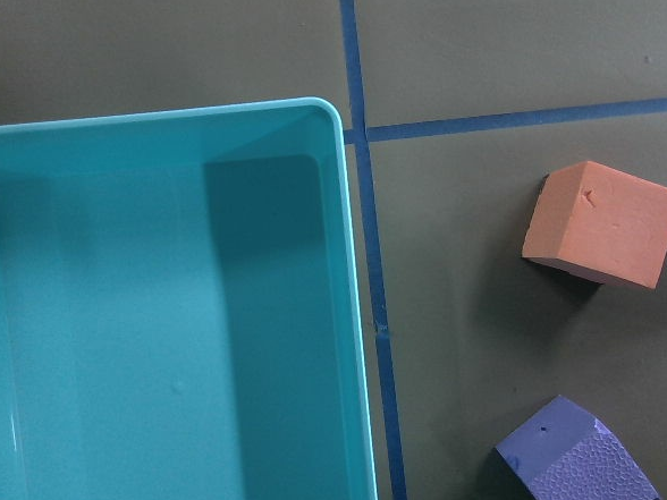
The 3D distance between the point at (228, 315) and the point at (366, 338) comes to 3.8 in.
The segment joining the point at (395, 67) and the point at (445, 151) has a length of 2.7 in.
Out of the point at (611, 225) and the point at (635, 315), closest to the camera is the point at (611, 225).
